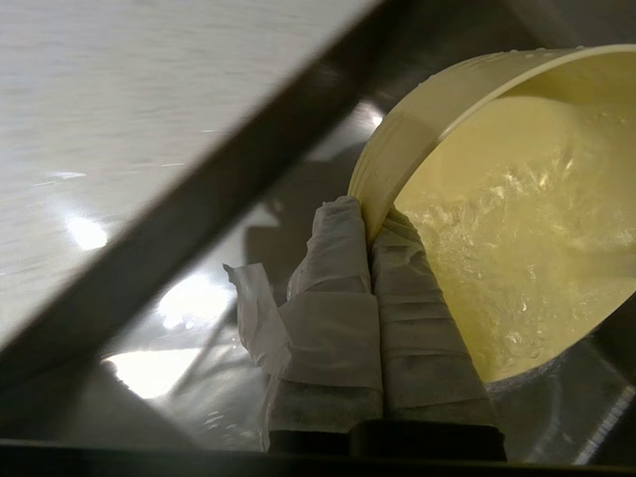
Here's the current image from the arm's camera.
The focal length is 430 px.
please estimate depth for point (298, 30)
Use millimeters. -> Roughly 219 millimeters.
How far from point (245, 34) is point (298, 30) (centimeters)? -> About 2.7 centimeters apart.
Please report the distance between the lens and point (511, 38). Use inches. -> 11.5 inches, roughly.
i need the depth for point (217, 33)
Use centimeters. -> 21.3 centimeters or so.
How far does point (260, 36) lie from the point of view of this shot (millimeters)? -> It's about 216 millimeters away.
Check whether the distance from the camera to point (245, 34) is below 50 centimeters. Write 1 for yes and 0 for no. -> 1
